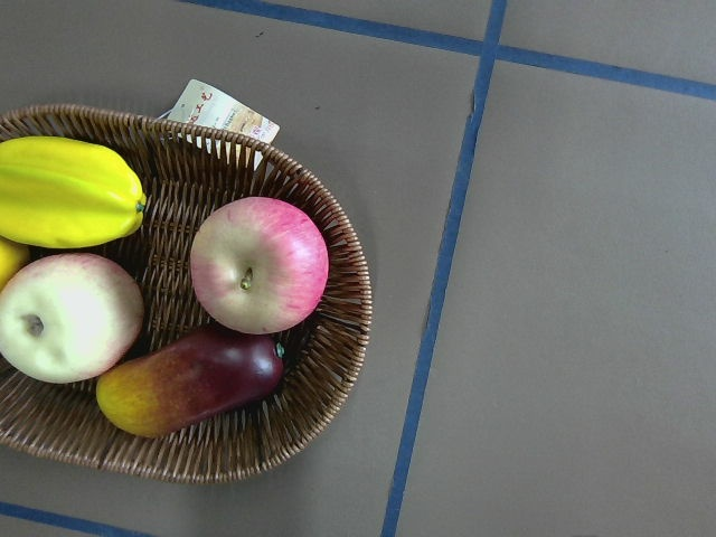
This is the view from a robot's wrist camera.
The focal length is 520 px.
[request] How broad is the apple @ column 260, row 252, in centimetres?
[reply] About 7.7 centimetres across.
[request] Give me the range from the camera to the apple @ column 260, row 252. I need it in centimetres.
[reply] Roughly 28.3 centimetres.
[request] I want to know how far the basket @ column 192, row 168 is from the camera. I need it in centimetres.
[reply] I'd estimate 34.5 centimetres.
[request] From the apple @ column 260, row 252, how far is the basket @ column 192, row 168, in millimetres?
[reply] Just about 102 millimetres.
